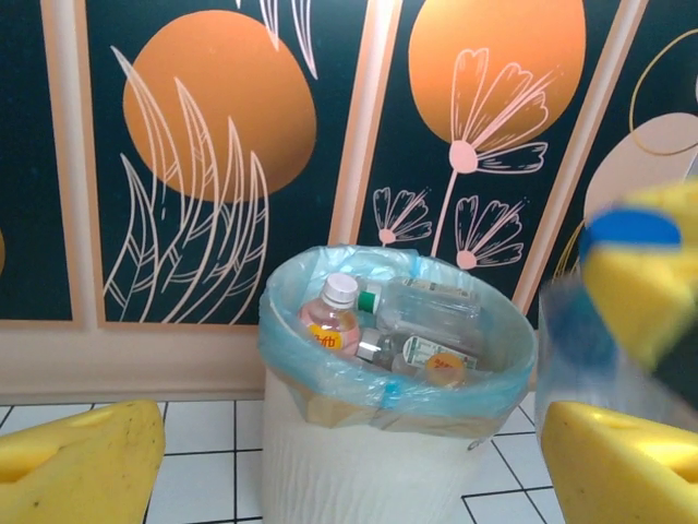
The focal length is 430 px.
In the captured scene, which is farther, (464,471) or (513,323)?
(513,323)

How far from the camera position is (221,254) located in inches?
24.17

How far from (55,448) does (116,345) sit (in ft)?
2.116

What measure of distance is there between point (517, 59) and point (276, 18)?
1.075ft

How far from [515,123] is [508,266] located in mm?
239

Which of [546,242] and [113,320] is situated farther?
[546,242]

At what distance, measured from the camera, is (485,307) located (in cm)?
48.9

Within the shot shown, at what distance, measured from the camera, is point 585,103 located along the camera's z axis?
638mm

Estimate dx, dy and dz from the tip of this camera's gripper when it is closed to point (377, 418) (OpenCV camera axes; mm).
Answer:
(21, 78, 220)

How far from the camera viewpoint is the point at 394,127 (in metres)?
0.590

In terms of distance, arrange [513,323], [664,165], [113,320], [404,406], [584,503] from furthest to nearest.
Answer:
[664,165]
[113,320]
[513,323]
[404,406]
[584,503]

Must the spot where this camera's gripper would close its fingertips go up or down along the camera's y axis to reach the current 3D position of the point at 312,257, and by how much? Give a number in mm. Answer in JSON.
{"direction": "up", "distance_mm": 43}

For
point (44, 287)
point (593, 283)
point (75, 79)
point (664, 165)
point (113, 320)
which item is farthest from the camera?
point (664, 165)

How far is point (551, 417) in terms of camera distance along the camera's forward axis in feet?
0.297

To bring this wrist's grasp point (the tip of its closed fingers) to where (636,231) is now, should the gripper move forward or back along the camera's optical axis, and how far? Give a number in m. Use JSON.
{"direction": "forward", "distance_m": 0.054}

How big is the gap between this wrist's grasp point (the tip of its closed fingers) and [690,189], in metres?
0.155

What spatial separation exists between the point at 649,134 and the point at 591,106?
12.9 cm

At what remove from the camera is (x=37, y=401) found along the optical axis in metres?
0.609

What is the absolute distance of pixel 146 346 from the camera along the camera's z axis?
649 mm

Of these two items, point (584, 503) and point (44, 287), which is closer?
point (584, 503)

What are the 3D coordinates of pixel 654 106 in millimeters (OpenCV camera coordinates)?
(481, -246, 666)

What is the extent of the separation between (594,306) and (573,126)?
59.6cm

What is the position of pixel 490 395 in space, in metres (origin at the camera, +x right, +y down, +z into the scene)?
(0.108, 0.099, 0.323)

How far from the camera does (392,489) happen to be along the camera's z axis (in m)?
0.361

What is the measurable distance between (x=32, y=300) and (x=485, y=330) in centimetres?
59.2

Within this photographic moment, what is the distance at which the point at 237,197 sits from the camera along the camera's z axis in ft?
1.914

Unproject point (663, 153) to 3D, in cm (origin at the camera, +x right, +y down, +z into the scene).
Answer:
(52.6, -18.4, 70.8)
